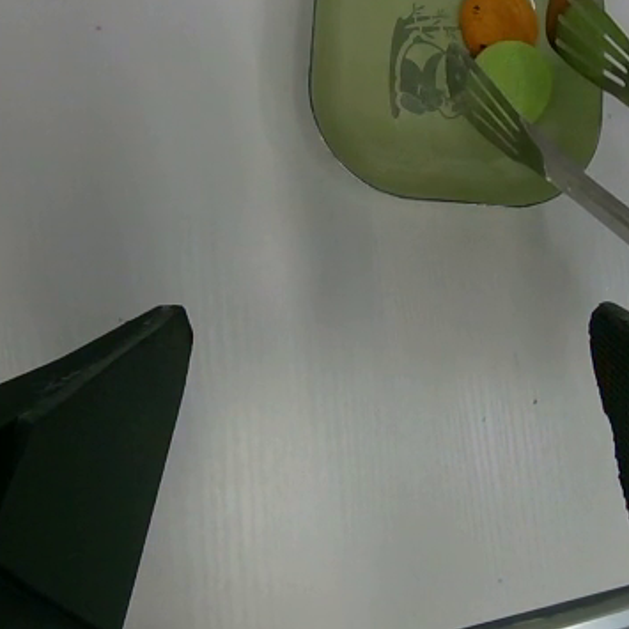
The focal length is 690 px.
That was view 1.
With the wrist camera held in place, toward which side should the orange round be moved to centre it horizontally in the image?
left
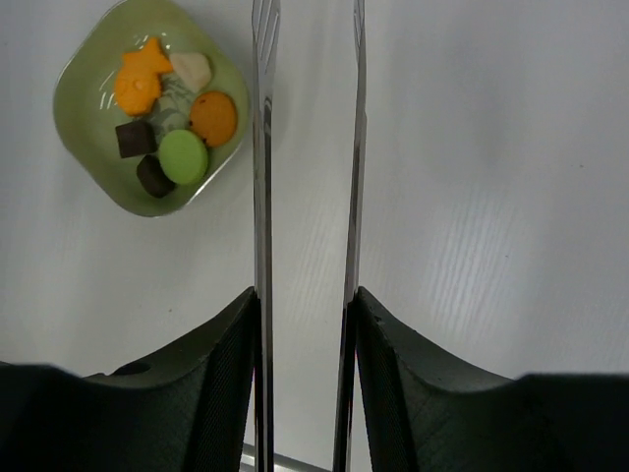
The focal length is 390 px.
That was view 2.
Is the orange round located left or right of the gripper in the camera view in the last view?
left
